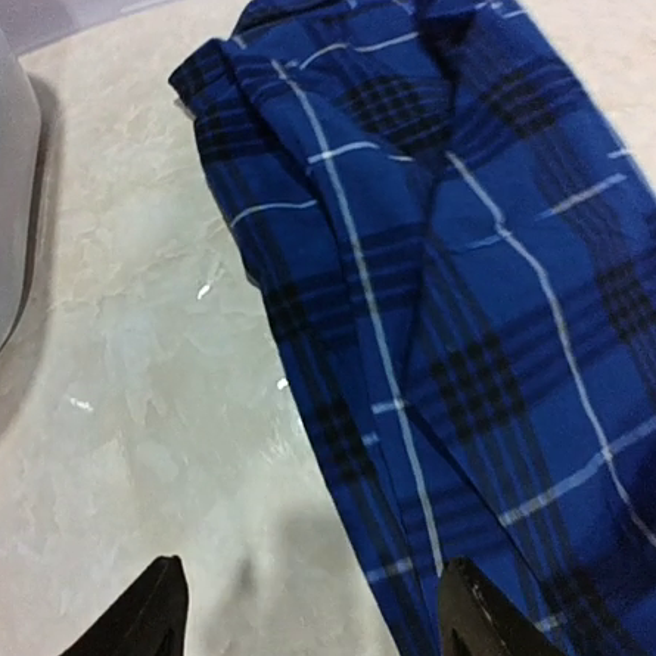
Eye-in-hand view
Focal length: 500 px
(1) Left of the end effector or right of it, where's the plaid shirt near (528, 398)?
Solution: right
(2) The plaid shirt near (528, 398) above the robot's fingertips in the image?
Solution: yes
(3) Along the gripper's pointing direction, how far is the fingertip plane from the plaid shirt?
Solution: 11.4 cm
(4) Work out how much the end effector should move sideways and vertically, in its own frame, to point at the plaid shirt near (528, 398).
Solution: right by 9.7 cm / down by 3.0 cm
